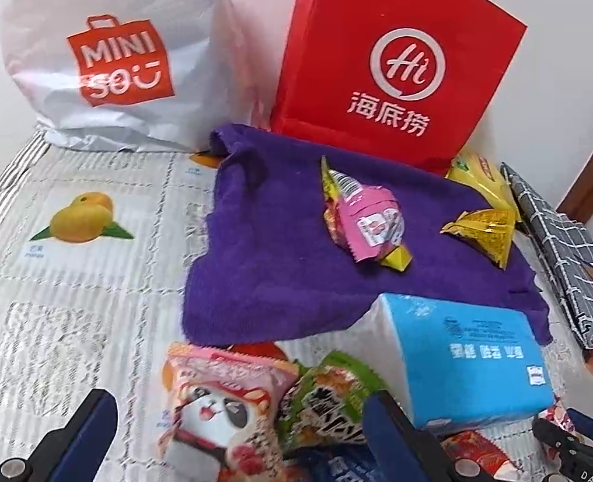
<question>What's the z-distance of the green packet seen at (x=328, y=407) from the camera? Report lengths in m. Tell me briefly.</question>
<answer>I'd say 0.158 metres.</answer>
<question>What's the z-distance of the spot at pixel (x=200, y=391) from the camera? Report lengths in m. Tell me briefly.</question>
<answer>I'd say 0.148 metres.</answer>
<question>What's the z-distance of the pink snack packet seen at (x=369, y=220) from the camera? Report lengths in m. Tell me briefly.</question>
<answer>I'd say 0.268 metres.</answer>
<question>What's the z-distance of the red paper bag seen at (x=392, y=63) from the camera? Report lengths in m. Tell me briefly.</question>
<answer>I'd say 0.336 metres.</answer>
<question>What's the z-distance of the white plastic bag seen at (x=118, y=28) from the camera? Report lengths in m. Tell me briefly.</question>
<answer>I'd say 0.237 metres.</answer>
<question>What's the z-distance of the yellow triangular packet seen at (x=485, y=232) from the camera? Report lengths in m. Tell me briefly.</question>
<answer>I'd say 0.365 metres.</answer>
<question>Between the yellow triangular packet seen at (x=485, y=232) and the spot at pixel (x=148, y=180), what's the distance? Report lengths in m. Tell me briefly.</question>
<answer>~0.357 metres</answer>
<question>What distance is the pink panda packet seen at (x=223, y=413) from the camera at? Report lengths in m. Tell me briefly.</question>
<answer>It's about 0.139 metres away.</answer>
